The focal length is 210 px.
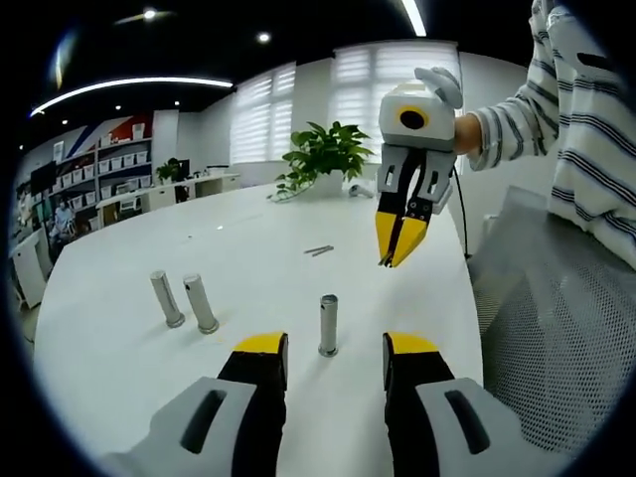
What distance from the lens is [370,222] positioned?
0.599 m

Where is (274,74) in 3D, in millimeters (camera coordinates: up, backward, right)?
(2996, -2742, -1027)

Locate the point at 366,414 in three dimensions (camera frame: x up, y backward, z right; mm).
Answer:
(-129, -118, 25)

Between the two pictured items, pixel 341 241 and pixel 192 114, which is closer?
pixel 341 241

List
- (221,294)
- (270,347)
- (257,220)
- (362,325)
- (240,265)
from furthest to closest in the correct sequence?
(257,220)
(240,265)
(221,294)
(362,325)
(270,347)

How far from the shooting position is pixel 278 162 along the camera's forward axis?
319.1 centimetres

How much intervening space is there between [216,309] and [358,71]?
3.117 m

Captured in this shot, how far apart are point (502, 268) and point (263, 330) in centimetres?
35.5

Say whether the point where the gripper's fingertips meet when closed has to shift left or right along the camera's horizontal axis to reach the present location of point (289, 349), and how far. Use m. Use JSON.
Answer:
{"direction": "left", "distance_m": 0.045}

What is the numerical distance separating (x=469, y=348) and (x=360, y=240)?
316 mm

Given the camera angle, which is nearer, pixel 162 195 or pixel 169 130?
pixel 162 195

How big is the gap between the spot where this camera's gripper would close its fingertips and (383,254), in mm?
92

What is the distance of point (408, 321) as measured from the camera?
0.220m

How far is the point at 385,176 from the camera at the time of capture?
0.658 ft

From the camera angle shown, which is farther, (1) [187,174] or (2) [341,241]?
(1) [187,174]

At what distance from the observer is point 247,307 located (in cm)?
23.1

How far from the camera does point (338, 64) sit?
2212 millimetres

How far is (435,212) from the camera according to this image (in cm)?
18.0

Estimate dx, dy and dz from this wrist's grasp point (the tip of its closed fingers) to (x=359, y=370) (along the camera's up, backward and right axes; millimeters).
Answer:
(-54, -45, 20)

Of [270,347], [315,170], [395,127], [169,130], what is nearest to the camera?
[270,347]

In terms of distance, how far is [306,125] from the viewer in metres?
2.756

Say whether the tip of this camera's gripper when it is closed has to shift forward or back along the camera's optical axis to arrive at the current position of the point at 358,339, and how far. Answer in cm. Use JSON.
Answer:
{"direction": "forward", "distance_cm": 8.2}

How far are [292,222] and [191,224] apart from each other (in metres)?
0.316

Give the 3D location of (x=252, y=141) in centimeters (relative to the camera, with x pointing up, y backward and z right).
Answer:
(186.2, -335.9, -146.7)

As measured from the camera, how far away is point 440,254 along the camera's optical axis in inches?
15.82

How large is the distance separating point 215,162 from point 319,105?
2.890 metres

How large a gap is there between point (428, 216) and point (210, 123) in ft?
18.294
